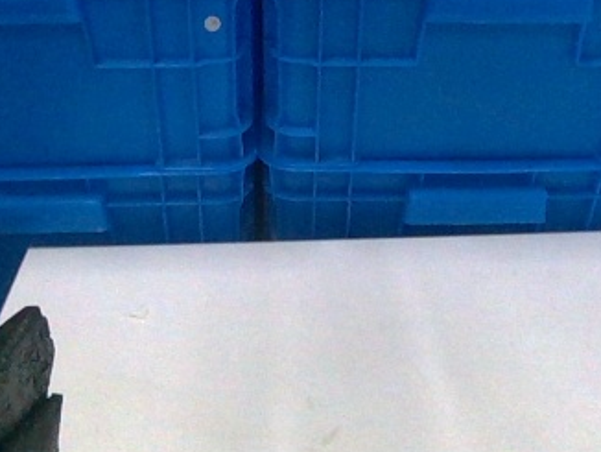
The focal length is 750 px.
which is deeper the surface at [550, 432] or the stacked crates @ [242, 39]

The stacked crates @ [242, 39]

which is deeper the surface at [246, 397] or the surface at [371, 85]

The surface at [371, 85]

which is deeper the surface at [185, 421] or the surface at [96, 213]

The surface at [96, 213]

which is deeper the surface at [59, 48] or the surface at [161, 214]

The surface at [161, 214]

